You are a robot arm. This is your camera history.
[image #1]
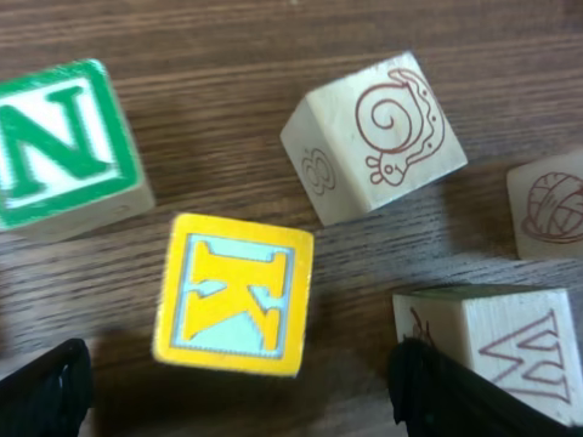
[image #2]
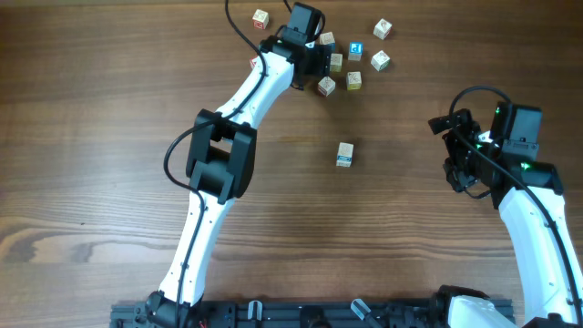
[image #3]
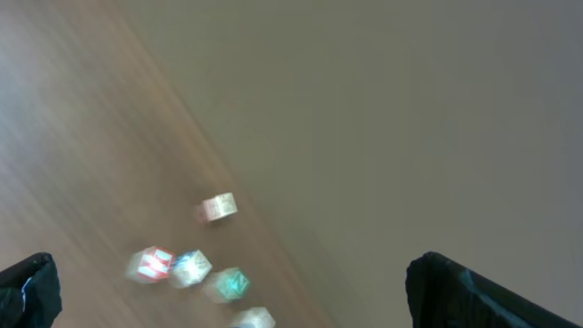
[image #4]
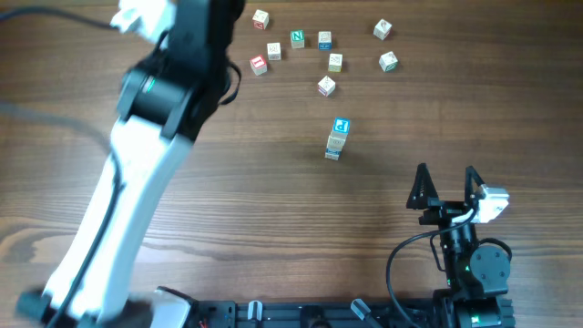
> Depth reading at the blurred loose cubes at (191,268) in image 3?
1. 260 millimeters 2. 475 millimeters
2.
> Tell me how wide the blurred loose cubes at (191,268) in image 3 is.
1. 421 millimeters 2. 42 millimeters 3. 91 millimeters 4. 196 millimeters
2.
